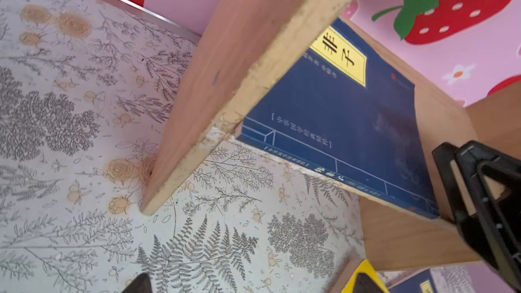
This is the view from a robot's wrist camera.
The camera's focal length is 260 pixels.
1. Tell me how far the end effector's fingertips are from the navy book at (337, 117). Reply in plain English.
From the fingertips, the distance to the navy book at (337, 117) comes to 5.2 inches.
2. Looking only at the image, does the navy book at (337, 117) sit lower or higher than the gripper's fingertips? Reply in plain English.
In the image, the navy book at (337, 117) appears higher than the gripper's fingertips.
